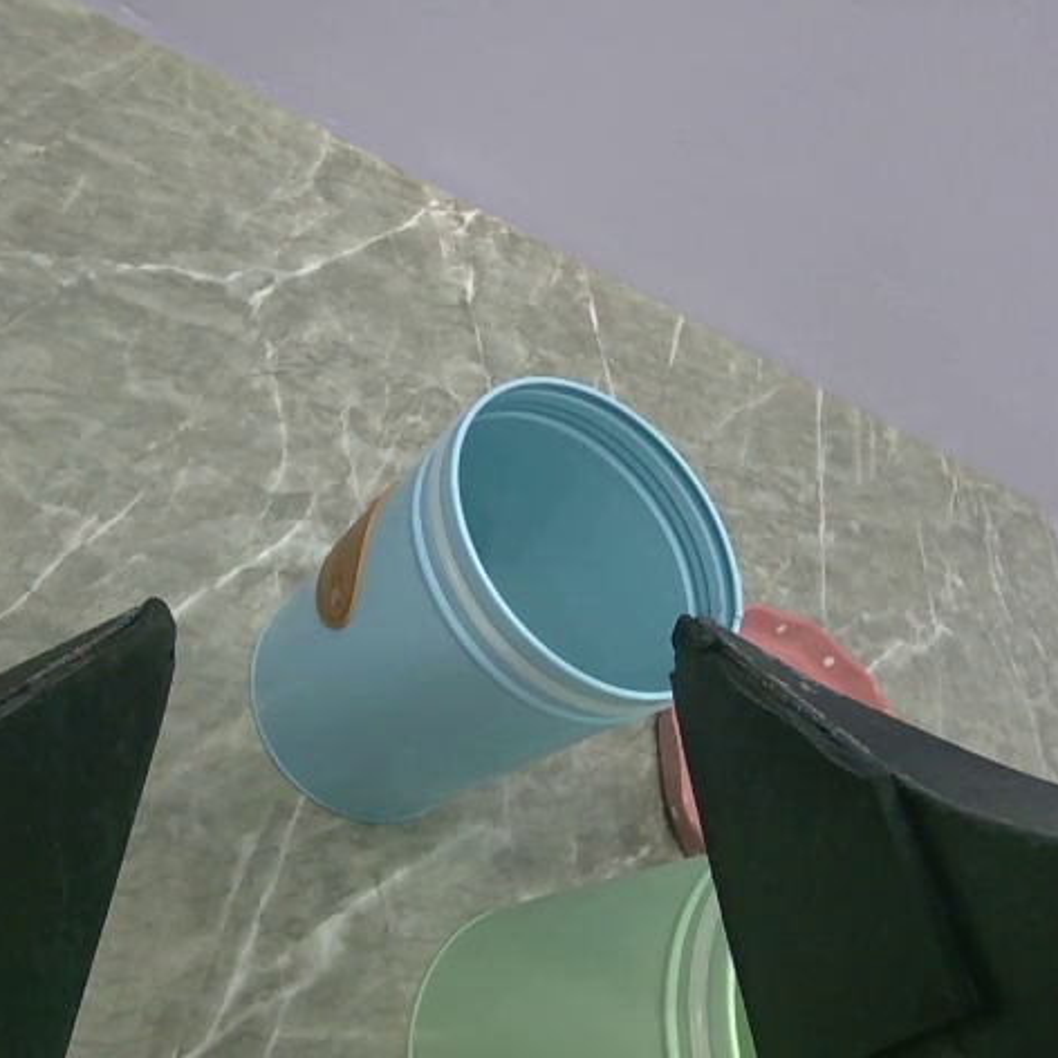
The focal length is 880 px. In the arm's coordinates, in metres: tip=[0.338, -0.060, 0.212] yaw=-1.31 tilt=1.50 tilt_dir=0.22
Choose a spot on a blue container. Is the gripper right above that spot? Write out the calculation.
Blue container: pixel (489, 619)
Spot straight below the gripper: (124, 868)
Offset right in the image ≈ 0.048 m
Offset up in the image ≈ 0.039 m
Image right, in the arm's axes = (cos(yaw), sin(yaw)) = (cos(-1.31), sin(-1.31)) = (0.258, -0.966)
Image up, in the arm's axes = (-sin(yaw), cos(yaw)) = (0.966, 0.258)
Move = offset right × image right + offset up × image up = 0.048 × (0.258, -0.966) + 0.039 × (0.966, 0.258) = (0.050, -0.036) m
Goal = tip + move = (0.338, -0.060) + (0.050, -0.036) = (0.388, -0.096) m
Distance to move = √(0.050² + (-0.036)²) = 0.062 m
Lined up (within 0.02 m)? 0.062 ≥ 0.02, so no
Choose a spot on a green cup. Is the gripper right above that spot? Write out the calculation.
Green cup: pixel (608, 969)
Spot straight below the gripper: (124, 868)
Offset right in the image ≈ 0.112 m
Offset up in the image ≈ -0.034 m
Image right, in the arm's axes = (cos(yaw), sin(yaw)) = (cos(-1.31), sin(-1.31)) = (0.258, -0.966)
Image up, in the arm's axes = (-sin(yaw), cos(yaw)) = (0.966, 0.258)
Move = offset right × image right + offset up × image up = 0.112 × (0.258, -0.966) + (-0.034) × (0.966, 0.258) = (-0.004, -0.117) m
Goal = tip + move = (0.338, -0.060) + (-0.004, -0.117) = (0.334, -0.177) m
Distance to move = √((-0.004)² + (-0.117)²) = 0.117 m
Lined up (within 0.02 m)? 0.117 ≥ 0.02, so no
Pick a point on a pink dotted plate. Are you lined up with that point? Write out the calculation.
Pink dotted plate: pixel (787, 637)
Spot straight below the gripper: (124, 868)
Offset right in the image ≈ 0.336 m
Offset up in the image ≈ 0.168 m
Image right, in the arm's axes = (cos(yaw), sin(yaw)) = (cos(-1.31), sin(-1.31)) = (0.258, -0.966)
Image up, in the arm's axes = (-sin(yaw), cos(yaw)) = (0.966, 0.258)
Move = offset right × image right + offset up × image up = 0.336 × (0.258, -0.966) + 0.168 × (0.966, 0.258) = (0.249, -0.281) m
Goal = tip + move = (0.338, -0.060) + (0.249, -0.281) = (0.587, -0.341) m
Distance to move = √(0.249² + (-0.281)²) = 0.375 m
Lined up (within 0.02 m)? 0.375 ≥ 0.02, so no
